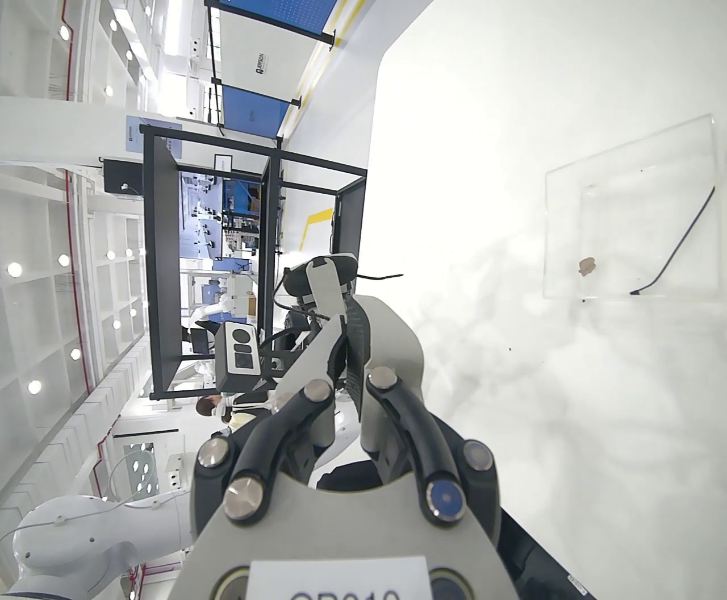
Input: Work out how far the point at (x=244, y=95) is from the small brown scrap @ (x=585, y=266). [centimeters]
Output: 459.4 centimeters
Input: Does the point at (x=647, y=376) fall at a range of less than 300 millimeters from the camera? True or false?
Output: True
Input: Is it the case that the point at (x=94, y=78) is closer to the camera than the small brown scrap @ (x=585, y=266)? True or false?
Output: False
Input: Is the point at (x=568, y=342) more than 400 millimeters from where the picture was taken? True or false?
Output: False
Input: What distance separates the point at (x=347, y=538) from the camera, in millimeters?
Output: 53 millimeters
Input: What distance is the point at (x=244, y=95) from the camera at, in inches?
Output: 138.8 inches
